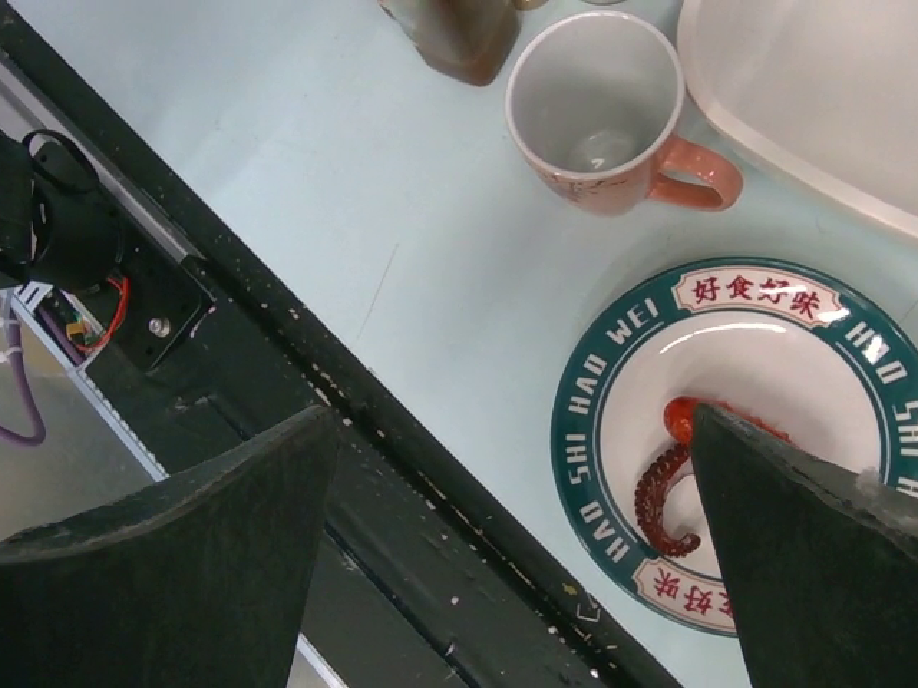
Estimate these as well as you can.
Can you say whether the gripper must move left to come in line with the pink-handled mug near (x=600, y=108), which is not moving?
[A] No [B] Yes
Answer:
A
Looking at this wrist camera image, in which direction, left or right, would the teal-rimmed plate near (x=575, y=432) have to be shifted to sit in line with the gripper?
[A] right [B] left
Answer:
B
If the robot picked up the pink-handled mug near (x=600, y=108), which way would it have to carry it in the image to reach the teal-rimmed plate near (x=575, y=432), down or up?
[A] down [B] up
Answer:
A
